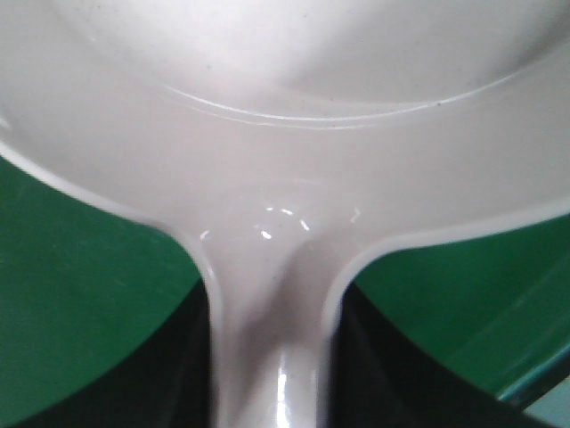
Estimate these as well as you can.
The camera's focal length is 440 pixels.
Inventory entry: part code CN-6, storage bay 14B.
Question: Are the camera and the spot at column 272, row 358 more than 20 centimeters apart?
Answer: Nope

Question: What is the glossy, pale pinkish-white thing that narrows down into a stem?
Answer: It is a smooth, shiny object with a wide curved top and a narrow stem, but its exact identity isn't clear from this close up.

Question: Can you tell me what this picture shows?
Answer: It is a close-up of a glossy, pale pinkish-white object that flares from a narrow stem into a wide curved top, against a dark green background.

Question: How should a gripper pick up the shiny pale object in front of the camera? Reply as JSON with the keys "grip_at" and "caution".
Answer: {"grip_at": "the narrow stem below the wide curved part", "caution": "grip gently and steadily, since the glossy surface may be slippery"}

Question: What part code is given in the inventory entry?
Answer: The part code is CN-6.

